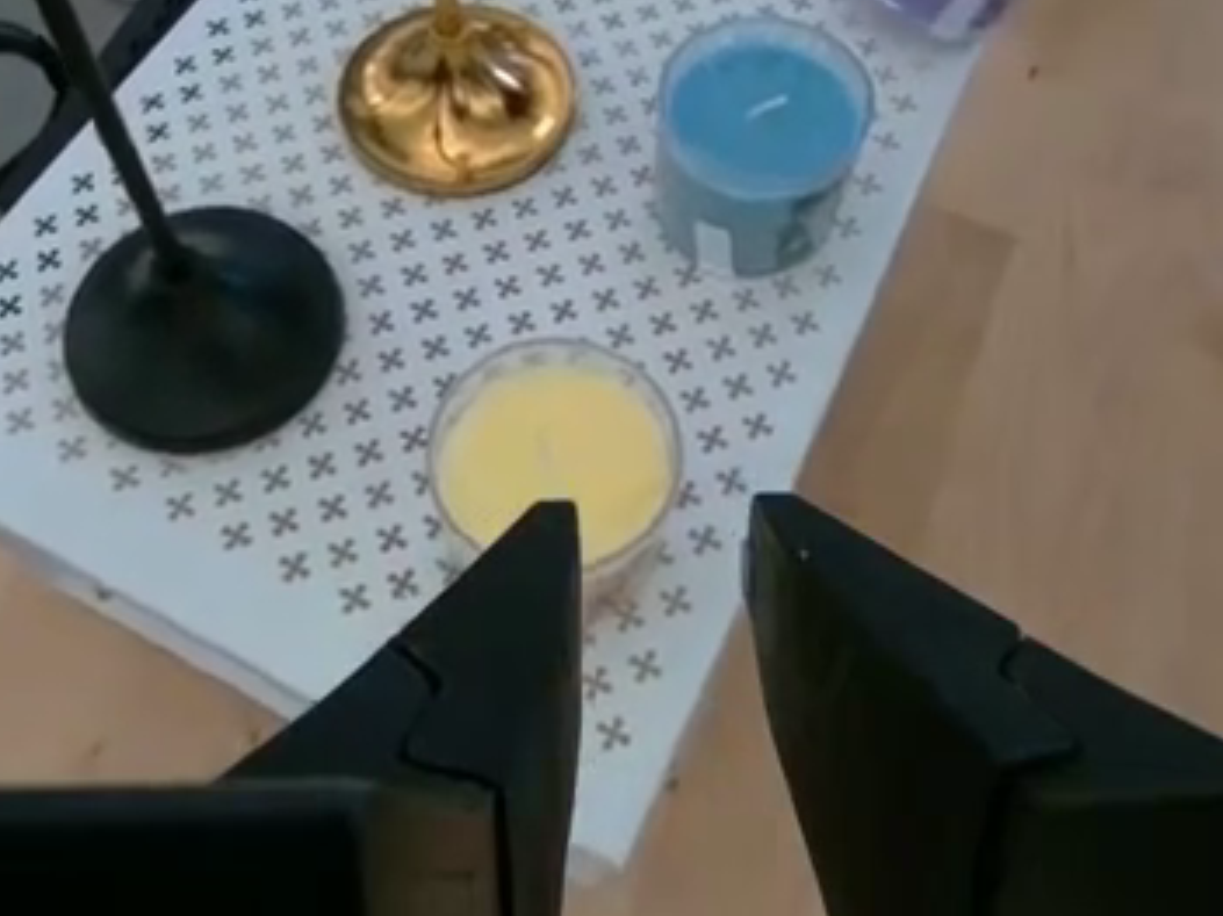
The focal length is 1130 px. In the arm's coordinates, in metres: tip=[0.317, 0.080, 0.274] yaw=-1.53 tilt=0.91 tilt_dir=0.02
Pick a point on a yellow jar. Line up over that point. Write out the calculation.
Yellow jar: pixel (559, 464)
Spot straight below the gripper: (563, 880)
Gap right in the picture ≈ -0.007 m
Gap up in the picture ≈ 0.054 m
Picture right, in the arm's axes = (cos(yaw), sin(yaw)) = (cos(-1.53), sin(-1.53)) = (0.041, -0.999)
Picture up, in the arm's axes = (-sin(yaw), cos(yaw)) = (0.999, 0.041)
Move = gap right × picture right + gap up × picture up = -0.007 × (0.041, -0.999) + 0.054 × (0.999, 0.041) = (0.054, 0.009) m
New position = tip + move = (0.317, 0.080) + (0.054, 0.009) = (0.371, 0.089) m
Length of the move = √(0.054² + 0.009²) = 0.055 m
Already lined up (within 0.02 m)? 0.055 ≥ 0.02, so no
